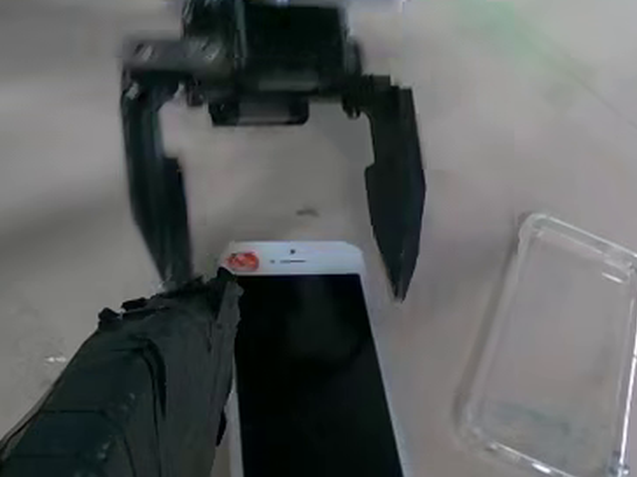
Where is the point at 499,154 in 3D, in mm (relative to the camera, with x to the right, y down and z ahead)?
(86, -40, 321)

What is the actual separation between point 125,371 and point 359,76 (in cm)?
17.1

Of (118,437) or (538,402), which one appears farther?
(538,402)

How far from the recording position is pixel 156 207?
214 millimetres

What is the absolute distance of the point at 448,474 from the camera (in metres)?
0.208

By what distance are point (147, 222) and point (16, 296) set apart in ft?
0.162

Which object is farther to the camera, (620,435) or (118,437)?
(620,435)

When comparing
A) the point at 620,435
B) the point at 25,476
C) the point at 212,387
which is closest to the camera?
the point at 25,476

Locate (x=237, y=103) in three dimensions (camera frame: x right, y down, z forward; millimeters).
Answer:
(-25, -42, 223)

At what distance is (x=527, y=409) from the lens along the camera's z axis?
22.7 cm

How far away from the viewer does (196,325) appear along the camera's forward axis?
8.6 cm

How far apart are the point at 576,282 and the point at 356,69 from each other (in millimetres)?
128

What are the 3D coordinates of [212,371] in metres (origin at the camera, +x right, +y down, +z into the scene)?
(-0.014, 0.017, 0.092)

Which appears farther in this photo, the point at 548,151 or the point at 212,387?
the point at 548,151

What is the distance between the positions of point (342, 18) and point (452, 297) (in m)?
0.107

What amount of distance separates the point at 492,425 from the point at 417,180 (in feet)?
0.279

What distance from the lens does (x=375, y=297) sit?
0.249 metres

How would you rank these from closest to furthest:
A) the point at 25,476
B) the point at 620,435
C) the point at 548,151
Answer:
the point at 25,476, the point at 620,435, the point at 548,151

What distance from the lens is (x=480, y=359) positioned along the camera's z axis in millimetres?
237

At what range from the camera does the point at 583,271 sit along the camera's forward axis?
277 mm

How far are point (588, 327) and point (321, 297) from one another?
4.12 inches

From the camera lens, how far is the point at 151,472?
0.070m

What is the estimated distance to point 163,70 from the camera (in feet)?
0.667
